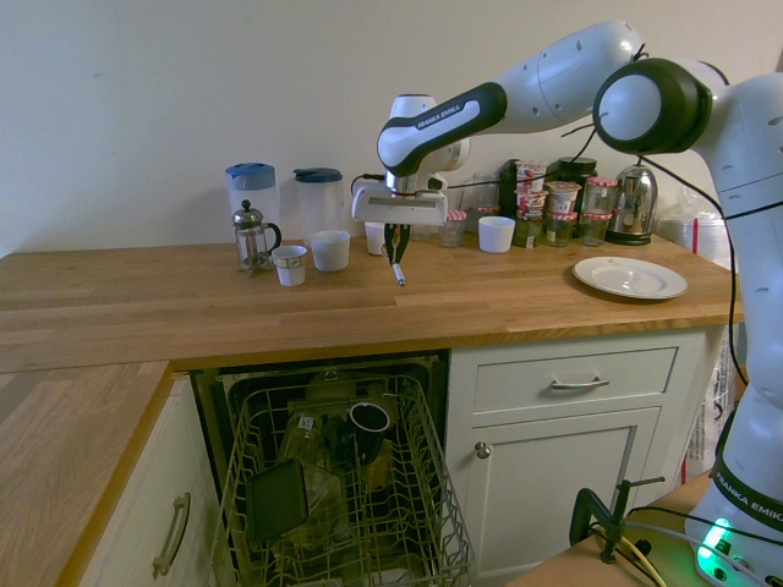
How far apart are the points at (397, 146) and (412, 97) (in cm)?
14.7
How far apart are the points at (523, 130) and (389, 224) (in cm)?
37.1
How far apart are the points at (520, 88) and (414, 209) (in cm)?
37.0
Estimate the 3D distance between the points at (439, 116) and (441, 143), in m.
0.040
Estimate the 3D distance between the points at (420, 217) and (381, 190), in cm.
10.2
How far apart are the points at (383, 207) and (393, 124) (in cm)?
21.3
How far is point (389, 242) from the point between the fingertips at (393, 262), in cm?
5.3
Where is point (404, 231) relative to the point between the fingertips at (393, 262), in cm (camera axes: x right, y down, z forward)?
2.3, -6.2, -4.1
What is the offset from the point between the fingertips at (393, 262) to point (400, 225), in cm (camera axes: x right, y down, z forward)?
1.5, -7.4, -4.8
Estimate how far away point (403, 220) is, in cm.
102.3
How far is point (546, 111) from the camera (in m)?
0.691
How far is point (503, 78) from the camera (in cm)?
70.3
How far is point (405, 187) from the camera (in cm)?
96.5
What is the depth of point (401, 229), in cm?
103.9
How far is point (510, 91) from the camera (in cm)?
69.6
